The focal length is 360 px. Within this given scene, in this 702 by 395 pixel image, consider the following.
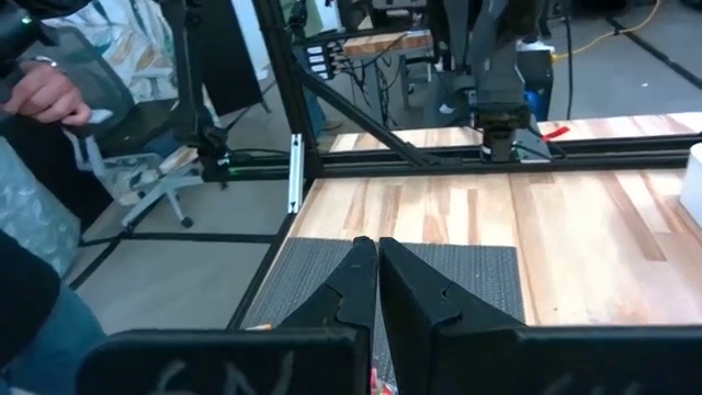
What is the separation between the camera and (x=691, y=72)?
2499mm

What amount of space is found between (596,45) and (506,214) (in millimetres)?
3668

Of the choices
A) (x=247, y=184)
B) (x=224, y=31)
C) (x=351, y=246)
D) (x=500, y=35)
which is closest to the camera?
(x=500, y=35)

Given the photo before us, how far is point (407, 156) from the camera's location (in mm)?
670

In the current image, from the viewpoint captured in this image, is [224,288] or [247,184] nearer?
[224,288]

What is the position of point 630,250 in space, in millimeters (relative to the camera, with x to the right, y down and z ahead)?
(370, 74, 463)

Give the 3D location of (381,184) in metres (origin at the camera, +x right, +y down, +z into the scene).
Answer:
(0.063, -0.019, 0.689)

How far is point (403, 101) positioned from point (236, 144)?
1.391 metres

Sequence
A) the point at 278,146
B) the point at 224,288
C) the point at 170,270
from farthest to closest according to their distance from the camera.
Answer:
the point at 278,146, the point at 170,270, the point at 224,288

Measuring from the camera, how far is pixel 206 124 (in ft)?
2.464

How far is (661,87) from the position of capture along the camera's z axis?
2428 millimetres

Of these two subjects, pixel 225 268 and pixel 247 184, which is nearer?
pixel 225 268

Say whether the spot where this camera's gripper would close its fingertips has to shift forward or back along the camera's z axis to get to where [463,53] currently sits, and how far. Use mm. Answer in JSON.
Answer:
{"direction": "forward", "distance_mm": 120}

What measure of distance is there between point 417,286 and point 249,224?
2062 mm

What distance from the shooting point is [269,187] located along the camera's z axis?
233.2 cm

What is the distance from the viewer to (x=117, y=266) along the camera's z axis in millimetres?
1966

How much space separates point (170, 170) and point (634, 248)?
251.2 centimetres

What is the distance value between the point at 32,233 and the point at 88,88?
2.658ft

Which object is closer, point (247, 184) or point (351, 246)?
point (351, 246)

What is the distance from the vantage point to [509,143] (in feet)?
2.045

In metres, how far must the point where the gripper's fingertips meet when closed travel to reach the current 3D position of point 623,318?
0.429

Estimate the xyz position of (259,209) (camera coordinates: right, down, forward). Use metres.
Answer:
(-0.537, 0.087, 2.154)

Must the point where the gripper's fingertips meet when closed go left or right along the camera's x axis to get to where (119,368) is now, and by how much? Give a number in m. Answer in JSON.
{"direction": "left", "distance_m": 0.032}

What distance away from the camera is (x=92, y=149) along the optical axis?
6.033 ft

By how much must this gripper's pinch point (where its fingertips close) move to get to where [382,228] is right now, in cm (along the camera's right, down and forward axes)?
(4.5, 3.8, 48.1)

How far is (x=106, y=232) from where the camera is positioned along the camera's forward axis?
2251mm

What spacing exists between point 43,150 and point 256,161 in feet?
6.450
